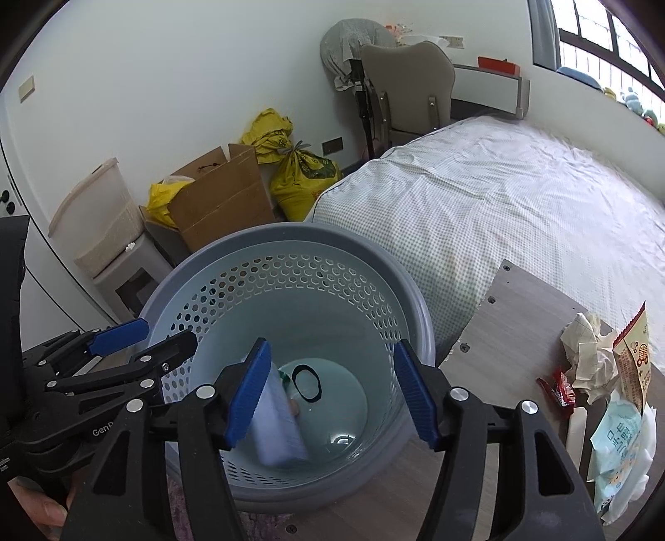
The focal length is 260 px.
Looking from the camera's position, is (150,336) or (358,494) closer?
(358,494)

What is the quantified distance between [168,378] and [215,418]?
0.634 feet

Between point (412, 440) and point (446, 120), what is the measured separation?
1182mm

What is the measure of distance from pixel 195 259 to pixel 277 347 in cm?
19.2

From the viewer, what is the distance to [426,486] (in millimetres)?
112

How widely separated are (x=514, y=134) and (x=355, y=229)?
92.0 centimetres

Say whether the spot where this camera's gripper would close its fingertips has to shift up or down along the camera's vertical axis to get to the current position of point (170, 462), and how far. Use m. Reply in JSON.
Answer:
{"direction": "down", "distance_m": 0.084}

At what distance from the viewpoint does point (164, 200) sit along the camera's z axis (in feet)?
2.178

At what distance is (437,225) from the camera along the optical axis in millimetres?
404

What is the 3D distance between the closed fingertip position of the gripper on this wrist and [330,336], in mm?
221

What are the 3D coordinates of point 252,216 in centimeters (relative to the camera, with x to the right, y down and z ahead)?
(-33.3, -25.5, 99.3)

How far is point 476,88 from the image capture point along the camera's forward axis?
813 mm

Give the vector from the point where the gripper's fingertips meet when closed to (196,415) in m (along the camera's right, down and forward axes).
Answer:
(-0.043, 0.006, -0.067)

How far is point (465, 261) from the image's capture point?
0.347 m

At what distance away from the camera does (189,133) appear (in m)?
0.860

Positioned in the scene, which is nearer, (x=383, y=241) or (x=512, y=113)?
(x=383, y=241)

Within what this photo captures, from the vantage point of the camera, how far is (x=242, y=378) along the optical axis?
87mm

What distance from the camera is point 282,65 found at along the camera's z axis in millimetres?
944

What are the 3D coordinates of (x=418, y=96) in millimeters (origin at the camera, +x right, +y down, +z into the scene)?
(381, -805, 875)

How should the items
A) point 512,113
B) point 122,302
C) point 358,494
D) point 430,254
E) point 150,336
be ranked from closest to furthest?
point 358,494 < point 150,336 < point 430,254 < point 122,302 < point 512,113

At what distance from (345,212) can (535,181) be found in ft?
1.742

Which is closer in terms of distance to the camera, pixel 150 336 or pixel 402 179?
pixel 150 336

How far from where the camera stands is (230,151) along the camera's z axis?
1.009m

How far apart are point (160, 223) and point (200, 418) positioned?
2.921 feet

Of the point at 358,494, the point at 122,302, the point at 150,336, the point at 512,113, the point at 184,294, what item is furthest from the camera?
the point at 512,113

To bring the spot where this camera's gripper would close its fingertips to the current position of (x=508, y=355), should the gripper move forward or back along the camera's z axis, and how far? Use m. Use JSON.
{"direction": "forward", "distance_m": 0.029}

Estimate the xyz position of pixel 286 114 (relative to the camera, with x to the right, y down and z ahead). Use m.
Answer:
(-0.242, -0.863, 1.129)
